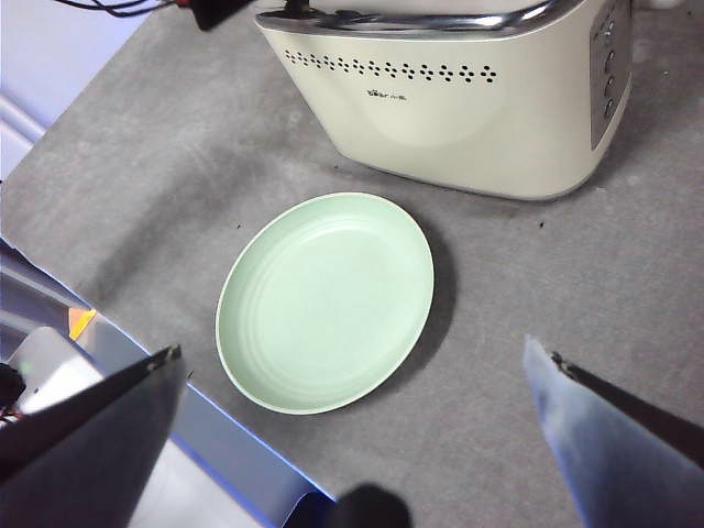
Prompt: Give me the side offset to the plate at column 237, row 276, measured from the fingertips.
Response: left: 11 cm

Prompt: remaining gripper advance to the plate at column 237, row 276?
Response: 30 cm

